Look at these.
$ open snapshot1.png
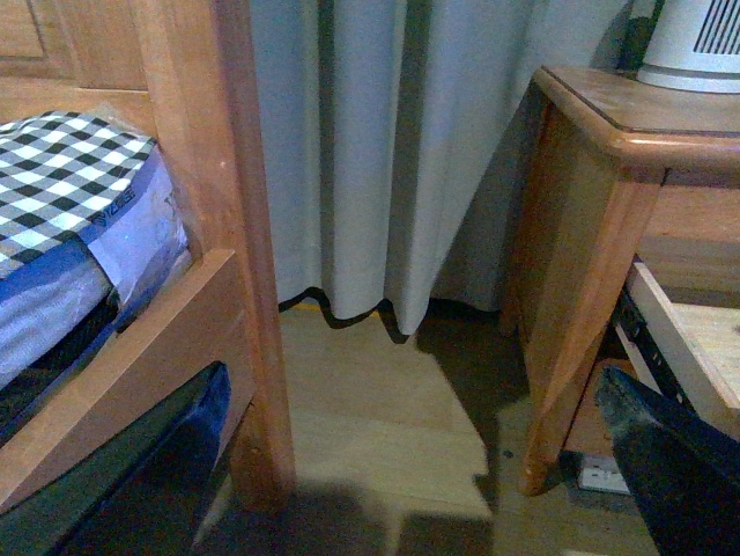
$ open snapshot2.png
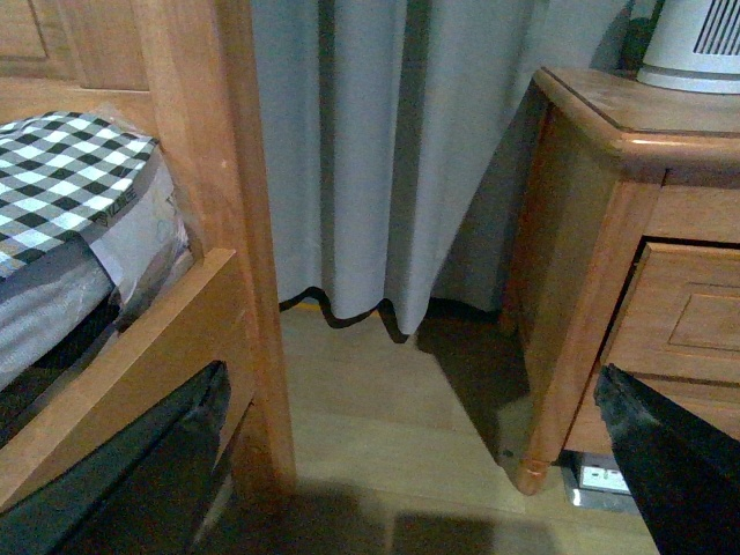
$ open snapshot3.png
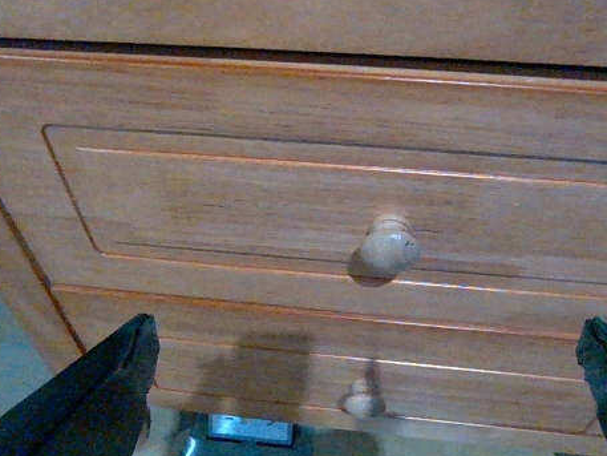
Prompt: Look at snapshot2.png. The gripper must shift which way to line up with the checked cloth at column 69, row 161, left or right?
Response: Left.

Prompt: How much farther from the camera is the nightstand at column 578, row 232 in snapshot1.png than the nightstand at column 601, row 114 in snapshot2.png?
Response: 6.1 centimetres.

